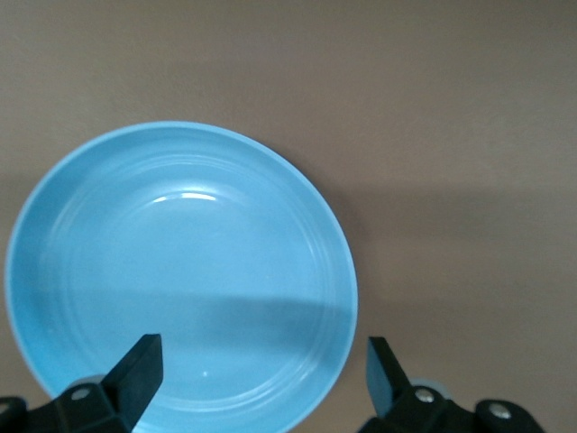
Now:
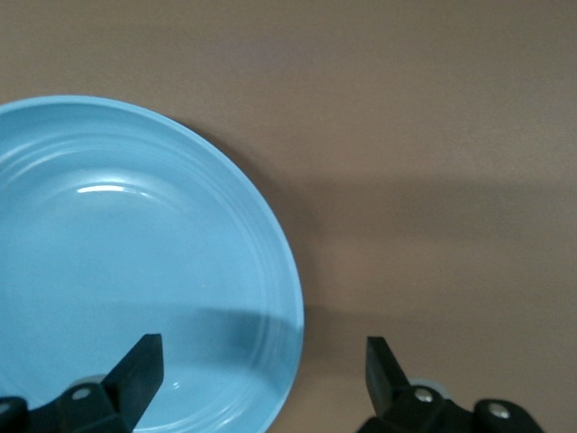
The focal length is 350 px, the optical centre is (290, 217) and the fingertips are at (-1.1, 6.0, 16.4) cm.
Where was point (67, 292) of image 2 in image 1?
[151, 284]
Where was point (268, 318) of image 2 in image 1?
[322, 305]
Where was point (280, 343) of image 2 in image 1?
[333, 327]
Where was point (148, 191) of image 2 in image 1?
[222, 198]
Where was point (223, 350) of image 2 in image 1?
[281, 333]
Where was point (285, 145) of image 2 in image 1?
[337, 159]
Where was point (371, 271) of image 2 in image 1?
[410, 264]
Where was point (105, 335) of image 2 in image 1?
[182, 320]
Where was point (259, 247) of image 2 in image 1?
[317, 244]
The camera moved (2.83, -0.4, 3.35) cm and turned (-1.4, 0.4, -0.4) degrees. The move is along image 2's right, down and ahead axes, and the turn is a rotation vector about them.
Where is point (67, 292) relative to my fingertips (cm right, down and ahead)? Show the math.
In image 1: (151, 284)
Lens distortion: small
With the camera's turn undone = (151, 284) rotated by (1.4, -0.4, 0.4) degrees = (148, 274)
Parallax in x = 148 - 67 = 81 px
Pixels from centre = 148 - 290 = -142 px
Depth = (focal length · move right - pixels from centre · move ahead) / parallax = (350 · 2.83 - (-142) · 3.35) / 81 = (990.5 - (-475.7)) / 81 = 1466.2 / 81 = 18.1 cm
Right of the camera ≈ -11.7 cm
Down from the camera ≈ 3.9 cm
Offset = (right, down, depth) - fingertips = (-11.7, 3.9, 18.1) - (-1.1, 6.0, 16.4) = (-10.6, -2.1, 1.7) cm
Between the fingers? no
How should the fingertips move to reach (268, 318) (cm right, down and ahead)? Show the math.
In image 1: (322, 305)
Lens distortion: small
With the camera's turn undone = (322, 305) rotated by (1.4, -0.4, 0.4) degrees = (319, 296)
Parallax in x = 319 - 268 = 51 px
Pixels from centre = 319 - 290 = 29 px
Depth = (focal length · move right - pixels from centre · move ahead) / parallax = (350 · 2.83 - 29 · 3.35) / 51 = (990.5 - 97.15) / 51 = 893.35 / 51 = 17.5 cm
Right of the camera = (x - centre x) · depth / focal length = (268 - 290) · 17.5 / 350 = -1.1 cm
Down from the camera = (y - centre y) · depth / focal length = (318 - 217) · 17.5 / 350 = 5.0 cm
Offset = (right, down, depth) - fingertips = (-1.1, 5.0, 17.5) - (-1.1, 6.0, 16.4) = (0.0, -1.0, 1.1) cm
Between the fingers? maybe
